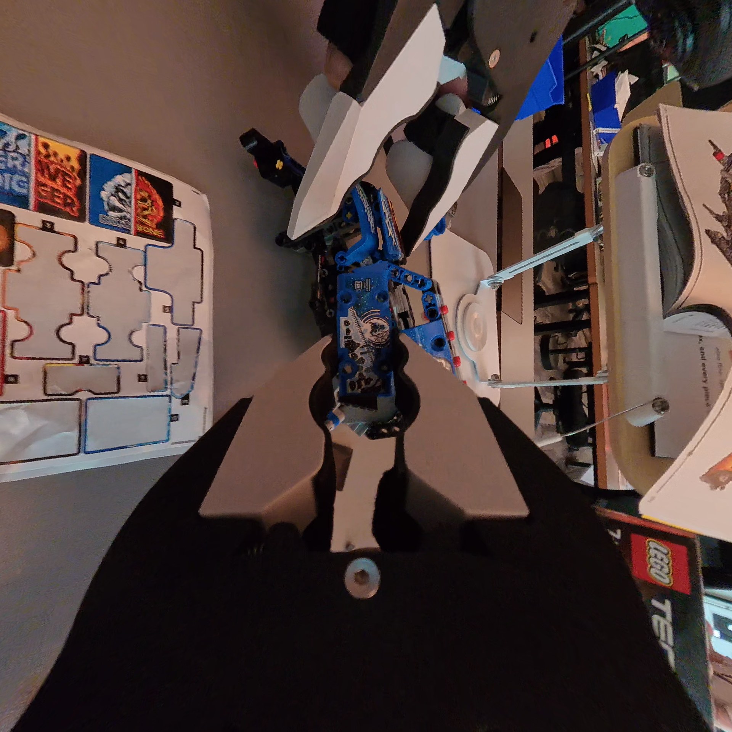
The distance from the camera to the spot at (x=286, y=45) is 9 inches.
Measured from the camera, the farther of the spot at (x=101, y=416) and the spot at (x=659, y=109) is the spot at (x=659, y=109).
Seen from the camera, the spot at (x=367, y=187) lies at a depth of 7 inches.
The direct distance between the spot at (x=286, y=45) and the spot at (x=731, y=224) works out to 14 inches.
